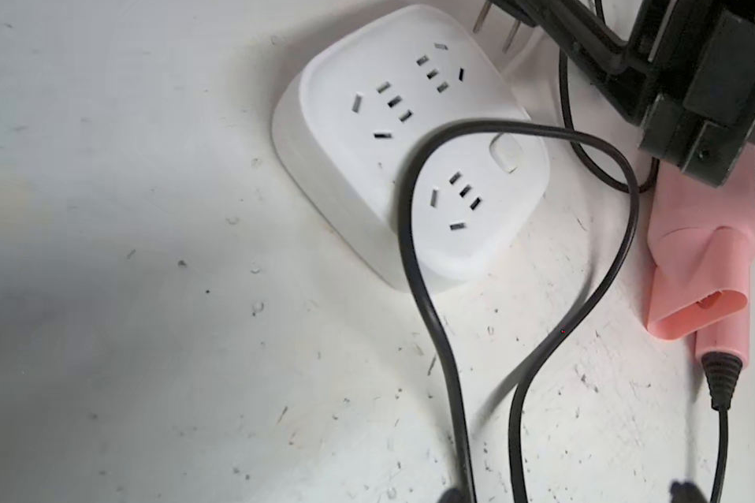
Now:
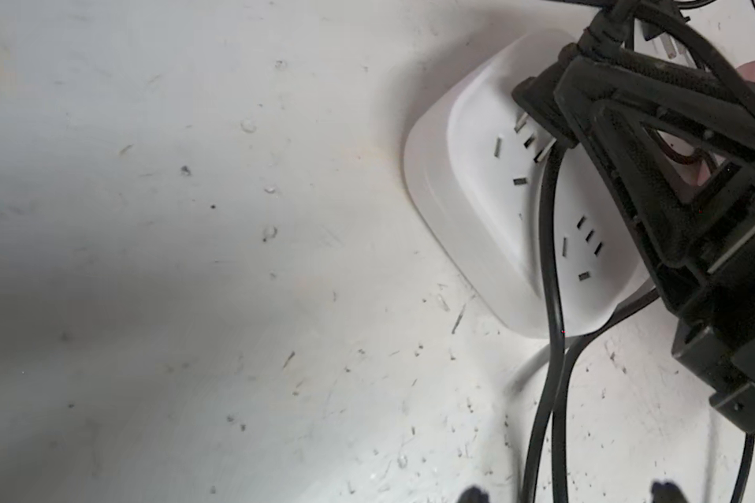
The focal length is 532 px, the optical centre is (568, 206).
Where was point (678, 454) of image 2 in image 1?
[656, 461]
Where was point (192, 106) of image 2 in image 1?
[183, 209]
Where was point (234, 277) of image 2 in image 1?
[230, 349]
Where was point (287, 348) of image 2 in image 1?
[280, 405]
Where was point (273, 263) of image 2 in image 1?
[262, 333]
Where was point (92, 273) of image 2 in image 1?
[111, 361]
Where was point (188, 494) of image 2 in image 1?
out of view
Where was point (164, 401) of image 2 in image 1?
[178, 461]
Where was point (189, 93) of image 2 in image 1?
[180, 198]
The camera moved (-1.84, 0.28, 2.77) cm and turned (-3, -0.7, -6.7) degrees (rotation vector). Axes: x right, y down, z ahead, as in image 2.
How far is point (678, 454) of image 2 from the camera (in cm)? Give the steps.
In image 1: (656, 461)
Lens distortion: small, but non-square pixels can throw off triangulation
Depth ≈ 26.6 cm
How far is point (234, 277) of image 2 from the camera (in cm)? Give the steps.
In image 1: (230, 349)
Lens distortion: small, but non-square pixels can throw off triangulation
Depth ≈ 14.0 cm
